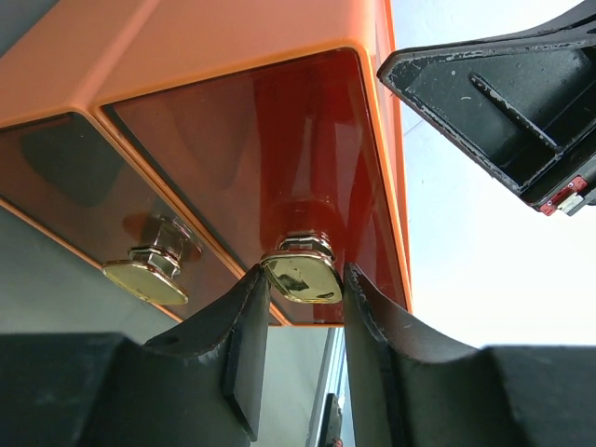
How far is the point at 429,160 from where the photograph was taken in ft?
1.729

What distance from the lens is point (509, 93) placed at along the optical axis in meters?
0.153

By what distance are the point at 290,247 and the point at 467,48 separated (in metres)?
0.107

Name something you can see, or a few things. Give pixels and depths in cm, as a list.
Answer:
- gold drawer knob [300,277]: 13.5 cm

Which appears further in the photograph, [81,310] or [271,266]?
[81,310]

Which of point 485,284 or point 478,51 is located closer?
point 478,51

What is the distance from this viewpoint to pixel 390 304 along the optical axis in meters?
0.098

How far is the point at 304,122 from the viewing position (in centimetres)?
9.2

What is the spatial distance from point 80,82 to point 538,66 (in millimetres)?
167

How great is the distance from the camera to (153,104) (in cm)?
9.3

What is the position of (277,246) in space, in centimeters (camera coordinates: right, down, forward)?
(-1.0, 0.8, 13.6)

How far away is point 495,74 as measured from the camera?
14.9 cm

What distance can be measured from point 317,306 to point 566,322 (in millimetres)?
638

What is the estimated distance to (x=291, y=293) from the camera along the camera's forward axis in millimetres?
143

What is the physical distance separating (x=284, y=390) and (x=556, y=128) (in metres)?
0.360

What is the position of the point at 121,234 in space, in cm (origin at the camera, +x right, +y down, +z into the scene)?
(-7.4, 0.4, 14.8)

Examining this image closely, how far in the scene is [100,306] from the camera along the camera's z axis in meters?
0.182

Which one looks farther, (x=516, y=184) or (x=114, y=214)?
(x=516, y=184)
